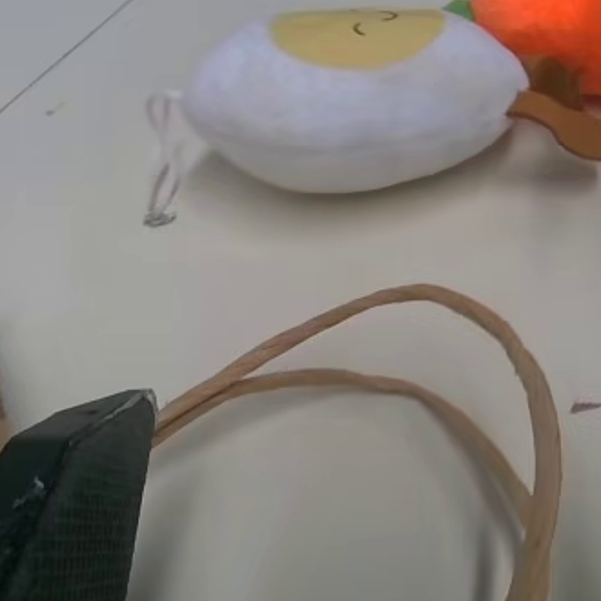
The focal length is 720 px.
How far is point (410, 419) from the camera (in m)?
0.157
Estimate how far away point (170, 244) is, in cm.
20.6
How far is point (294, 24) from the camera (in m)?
0.199
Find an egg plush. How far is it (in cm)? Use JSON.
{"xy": [336, 99], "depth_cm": 18.4}
